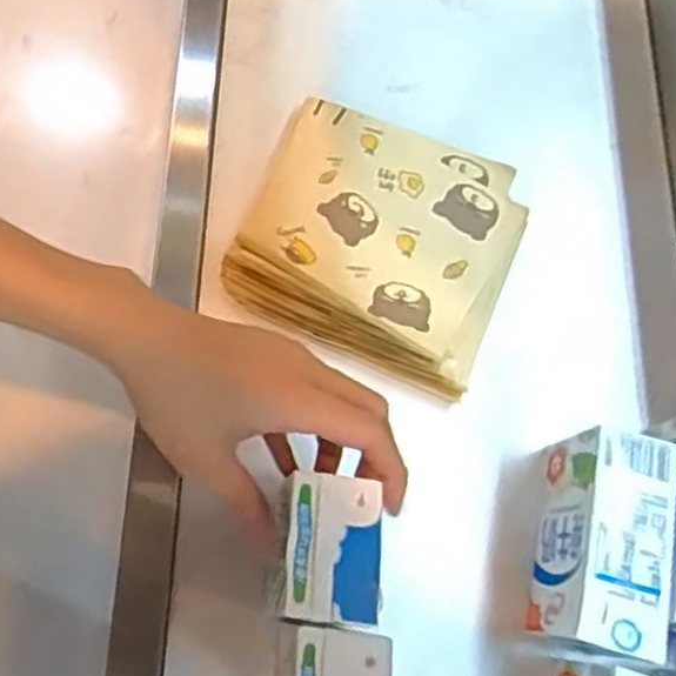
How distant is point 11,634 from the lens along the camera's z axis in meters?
0.543

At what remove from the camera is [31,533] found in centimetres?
55.7

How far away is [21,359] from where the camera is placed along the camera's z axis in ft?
1.971

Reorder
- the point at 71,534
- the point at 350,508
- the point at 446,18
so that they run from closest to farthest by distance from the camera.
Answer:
the point at 350,508, the point at 71,534, the point at 446,18

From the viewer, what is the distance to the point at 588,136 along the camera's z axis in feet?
2.133

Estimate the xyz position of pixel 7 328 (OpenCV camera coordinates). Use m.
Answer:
(-0.256, -0.007, 0.606)

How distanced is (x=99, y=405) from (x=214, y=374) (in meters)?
0.239

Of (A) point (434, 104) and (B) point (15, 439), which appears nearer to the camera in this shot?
(B) point (15, 439)

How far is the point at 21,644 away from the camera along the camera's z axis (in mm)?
541

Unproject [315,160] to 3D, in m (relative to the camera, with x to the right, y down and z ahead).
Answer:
(-0.016, -0.116, 0.538)

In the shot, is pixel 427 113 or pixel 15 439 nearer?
pixel 15 439

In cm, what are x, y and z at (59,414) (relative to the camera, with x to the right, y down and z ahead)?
(-20.6, 5.7, 58.9)

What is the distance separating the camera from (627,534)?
1.476ft

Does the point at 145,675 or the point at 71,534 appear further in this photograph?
the point at 145,675

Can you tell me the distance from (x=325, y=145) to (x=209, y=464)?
0.248 metres

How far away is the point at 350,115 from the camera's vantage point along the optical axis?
551 millimetres

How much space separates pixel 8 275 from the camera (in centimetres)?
36.6

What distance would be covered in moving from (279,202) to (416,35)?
222mm

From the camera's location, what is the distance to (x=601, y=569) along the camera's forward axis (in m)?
0.445

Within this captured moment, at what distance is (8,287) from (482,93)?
43.2cm

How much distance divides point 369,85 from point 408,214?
180 mm

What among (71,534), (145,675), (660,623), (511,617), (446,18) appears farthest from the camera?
(145,675)

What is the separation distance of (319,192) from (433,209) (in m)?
0.073
